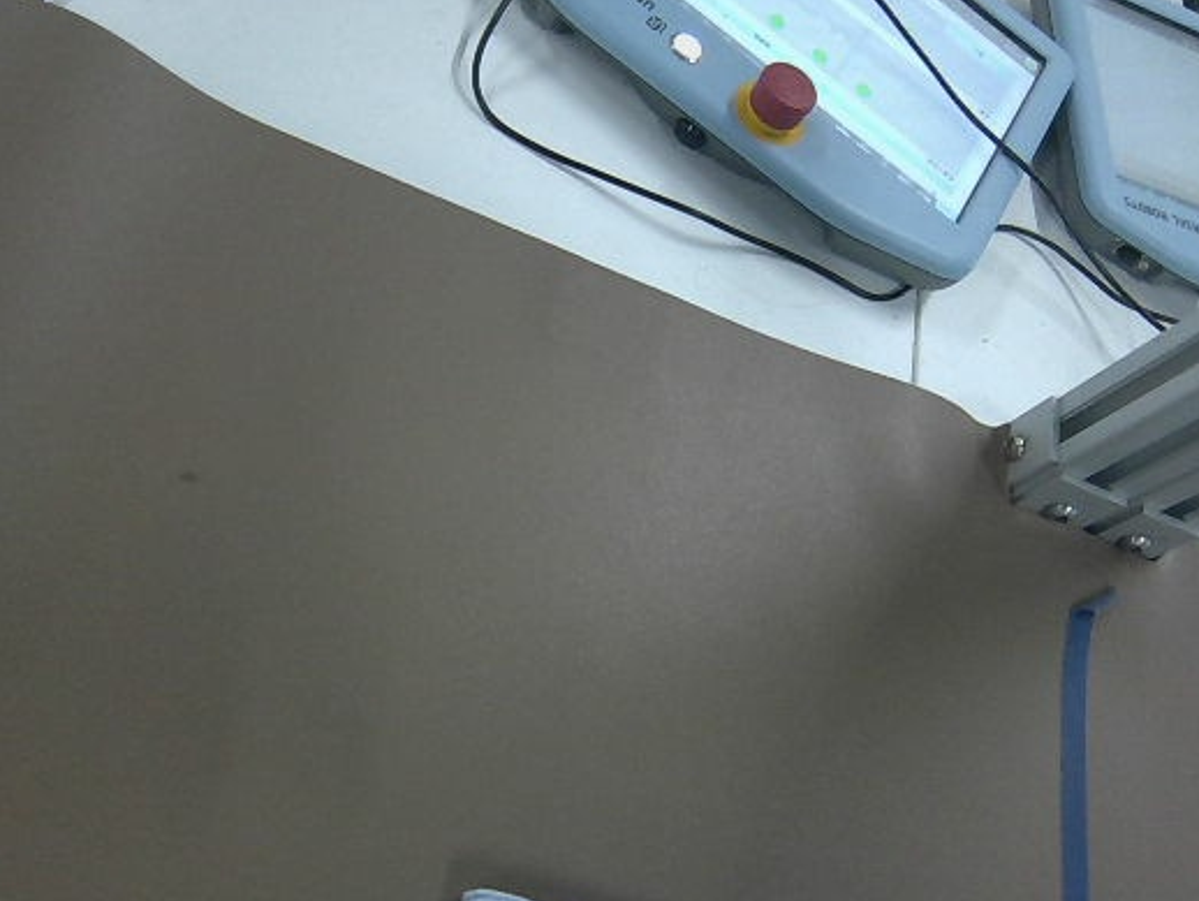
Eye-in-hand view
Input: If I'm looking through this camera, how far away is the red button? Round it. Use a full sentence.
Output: The red button sits 49 cm from the camera.
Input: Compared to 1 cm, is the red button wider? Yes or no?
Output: yes
